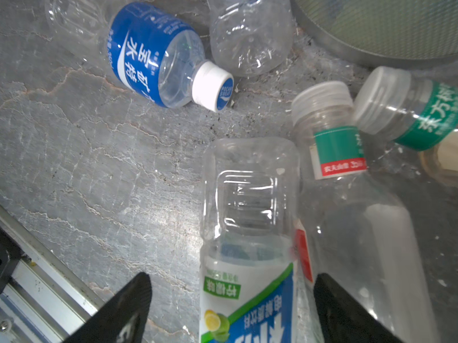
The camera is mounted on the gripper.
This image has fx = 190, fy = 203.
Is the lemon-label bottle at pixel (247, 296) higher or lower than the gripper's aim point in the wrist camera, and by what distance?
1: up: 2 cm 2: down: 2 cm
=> 2
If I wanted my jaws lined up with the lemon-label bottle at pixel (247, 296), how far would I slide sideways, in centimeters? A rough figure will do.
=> Right: 1 cm.
